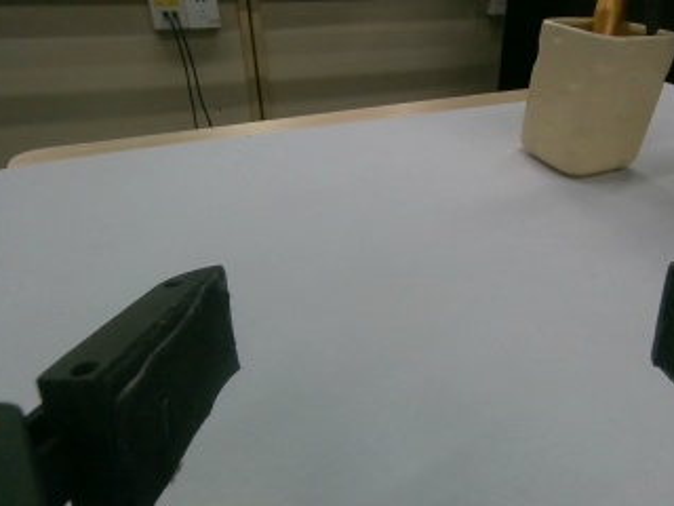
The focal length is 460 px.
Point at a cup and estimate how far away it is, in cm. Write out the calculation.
Location: (597, 72)
Endpoints: (577, 176), (609, 37)
Size in pixels = sqrt((609 - 577)**2 + (176 - 37)**2) = 143 px
Actual size ~ 10.4 cm
Distance = focal length * actual size / size in pixels = 460 * 10.4 / 143 = 33.5 cm
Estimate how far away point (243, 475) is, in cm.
16.5
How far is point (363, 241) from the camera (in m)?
0.29
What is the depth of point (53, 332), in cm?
21.6
